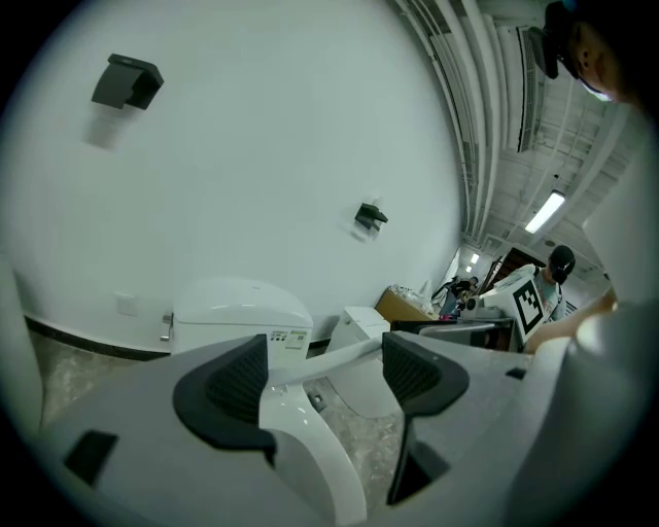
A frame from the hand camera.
* **depth offset the spot at 442,253 relative to the spot at 322,254:** 181.6 cm
* **the spot at 440,258 camera depth:** 269.9 cm
* **the spot at 314,168 camera depth:** 58.0 cm
* **depth to the spot at 218,218:** 45.6 cm
* **camera-to-spot at 384,244 distance:** 114.1 cm
